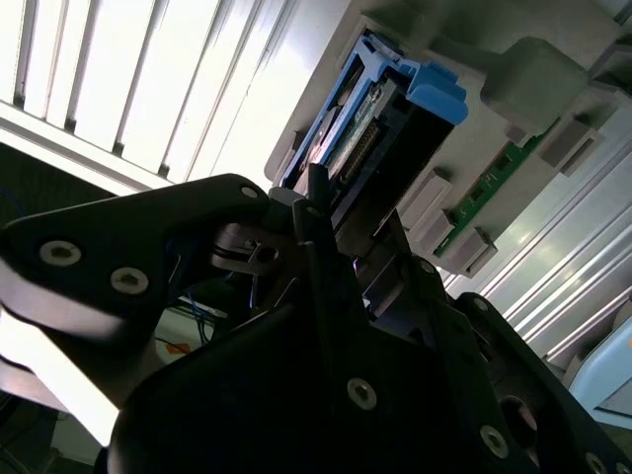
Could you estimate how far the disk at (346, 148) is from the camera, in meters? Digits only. 0.148
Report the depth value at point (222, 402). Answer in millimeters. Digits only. 62
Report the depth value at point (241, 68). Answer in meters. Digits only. 0.286
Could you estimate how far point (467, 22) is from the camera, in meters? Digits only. 0.259
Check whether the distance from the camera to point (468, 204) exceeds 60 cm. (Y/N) N
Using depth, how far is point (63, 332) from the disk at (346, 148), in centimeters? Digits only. 10.9
